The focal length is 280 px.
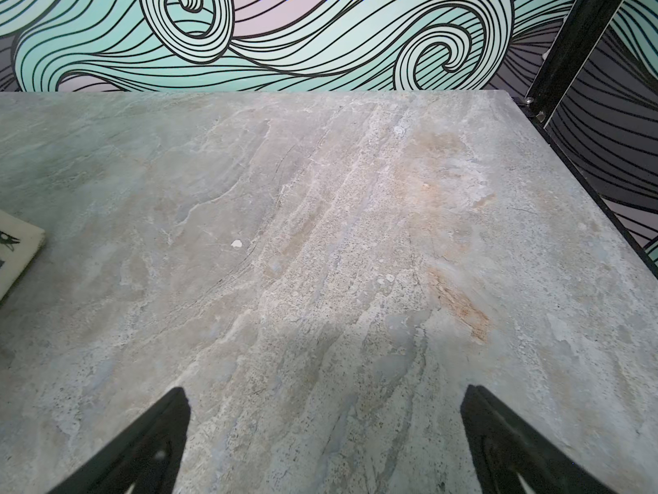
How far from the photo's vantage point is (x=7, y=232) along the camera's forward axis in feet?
0.610

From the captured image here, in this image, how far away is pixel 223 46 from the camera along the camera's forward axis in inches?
14.54

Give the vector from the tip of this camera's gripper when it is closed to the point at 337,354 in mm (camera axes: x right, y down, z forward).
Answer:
(8, 13, 78)

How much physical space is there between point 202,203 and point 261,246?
0.075 meters

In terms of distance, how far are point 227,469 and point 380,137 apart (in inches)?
12.00

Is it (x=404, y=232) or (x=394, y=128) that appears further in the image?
(x=394, y=128)

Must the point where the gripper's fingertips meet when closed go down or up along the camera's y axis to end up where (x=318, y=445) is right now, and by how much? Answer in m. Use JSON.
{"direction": "down", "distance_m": 0.047}

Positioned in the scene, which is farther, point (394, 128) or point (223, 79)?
point (223, 79)

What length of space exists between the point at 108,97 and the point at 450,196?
43.9 cm

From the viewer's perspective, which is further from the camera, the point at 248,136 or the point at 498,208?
the point at 248,136

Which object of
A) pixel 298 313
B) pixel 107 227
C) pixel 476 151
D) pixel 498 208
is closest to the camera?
pixel 298 313

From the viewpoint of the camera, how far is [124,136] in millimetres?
302

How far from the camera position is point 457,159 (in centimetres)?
29.9

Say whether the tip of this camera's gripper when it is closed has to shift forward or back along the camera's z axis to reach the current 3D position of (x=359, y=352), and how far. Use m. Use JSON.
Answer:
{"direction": "forward", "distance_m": 0.080}

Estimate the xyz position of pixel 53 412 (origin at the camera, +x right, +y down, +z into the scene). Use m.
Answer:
(-0.152, 0.085, 0.148)

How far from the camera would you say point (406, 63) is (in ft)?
1.261

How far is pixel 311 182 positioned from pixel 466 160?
16.8 centimetres

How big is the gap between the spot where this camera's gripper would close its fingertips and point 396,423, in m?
0.081

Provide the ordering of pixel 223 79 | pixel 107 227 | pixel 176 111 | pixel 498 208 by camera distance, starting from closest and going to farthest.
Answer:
pixel 107 227
pixel 498 208
pixel 176 111
pixel 223 79

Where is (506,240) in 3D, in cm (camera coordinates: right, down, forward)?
(14.7, -0.5, 23.4)

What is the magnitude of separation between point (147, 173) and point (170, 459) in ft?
0.842

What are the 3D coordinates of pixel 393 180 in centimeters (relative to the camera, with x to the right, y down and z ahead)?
(6.3, -6.1, 27.4)

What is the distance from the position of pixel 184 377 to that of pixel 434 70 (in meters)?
0.444

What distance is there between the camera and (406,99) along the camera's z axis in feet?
1.219

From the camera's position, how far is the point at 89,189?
0.251 meters

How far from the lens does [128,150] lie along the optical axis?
0.288 metres

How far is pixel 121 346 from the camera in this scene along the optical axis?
0.170 m
